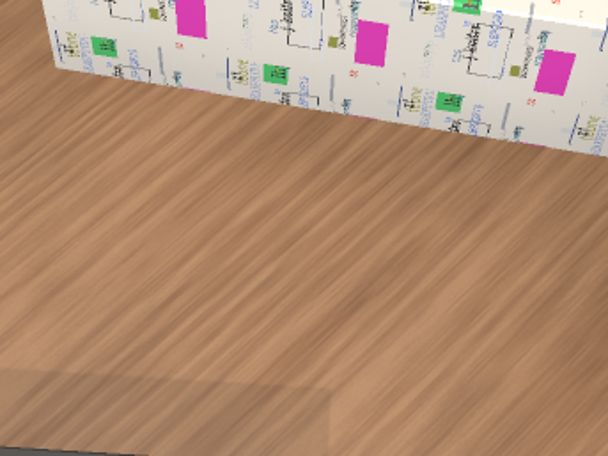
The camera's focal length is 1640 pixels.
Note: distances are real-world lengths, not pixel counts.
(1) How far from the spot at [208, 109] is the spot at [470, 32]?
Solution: 0.097 metres
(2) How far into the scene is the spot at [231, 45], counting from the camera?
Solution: 0.498 metres
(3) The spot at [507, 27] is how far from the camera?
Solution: 0.464 metres
